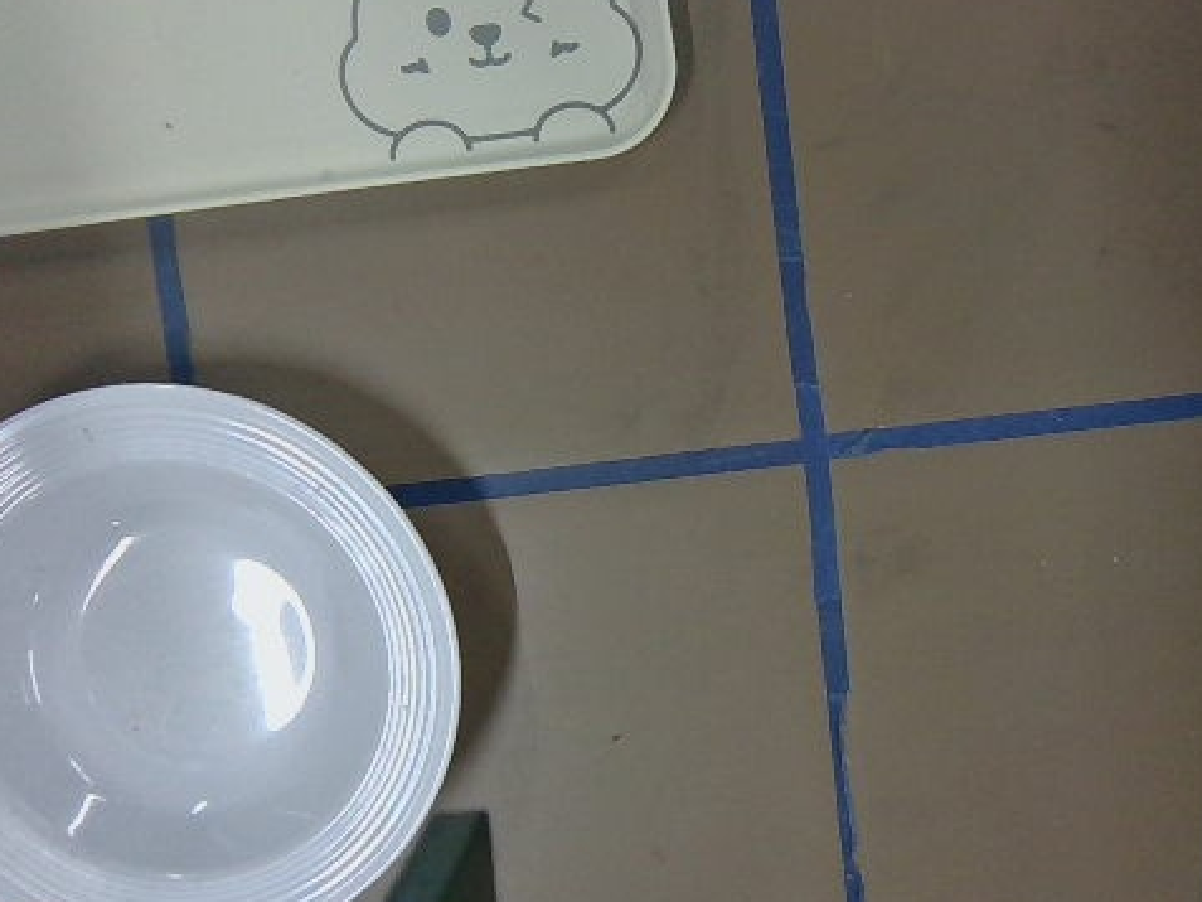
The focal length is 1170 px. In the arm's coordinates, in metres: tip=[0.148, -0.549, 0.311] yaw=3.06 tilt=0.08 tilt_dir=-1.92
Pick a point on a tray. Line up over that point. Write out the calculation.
Tray: pixel (197, 6)
Going straight down, the gripper lands at: (772, 528)
Gap right in the image ~ -0.215 m
Gap up in the image ~ 0.207 m
Image right, in the arm's axes = (cos(yaw), sin(yaw)) = (cos(3.06), sin(3.06)) = (-0.997, 0.082)
Image up, in the arm's axes = (-sin(yaw), cos(yaw)) = (-0.082, -0.997)
Move = gap right * image right + gap up * image up = -0.215 * (-0.997, 0.082) + 0.207 * (-0.082, -0.997) = (0.197, -0.224) m
New position = tip + move = (0.148, -0.549) + (0.197, -0.224) = (0.345, -0.773) m
Length of the move = sqrt(0.197**2 + (-0.224)**2) = 0.298 m
Lined up before moving (within 0.02 m)? 0.298 >= 0.02, so no
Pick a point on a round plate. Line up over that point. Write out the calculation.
Round plate: pixel (427, 689)
Going straight down, the gripper lands at: (772, 528)
Gap right in the image ~ -0.134 m
Gap up in the image ~ -0.055 m
Image right, in the arm's axes = (cos(yaw), sin(yaw)) = (cos(3.06), sin(3.06)) = (-0.997, 0.082)
Image up, in the arm's axes = (-sin(yaw), cos(yaw)) = (-0.082, -0.997)
Move = gap right * image right + gap up * image up = -0.134 * (-0.997, 0.082) + (-0.055) * (-0.082, -0.997) = (0.138, 0.044) m
New position = tip + move = (0.148, -0.549) + (0.138, 0.044) = (0.286, -0.505) m
Length of the move = sqrt(0.138**2 + 0.044**2) = 0.145 m
Lined up before moving (within 0.02 m)? 0.145 >= 0.02, so no
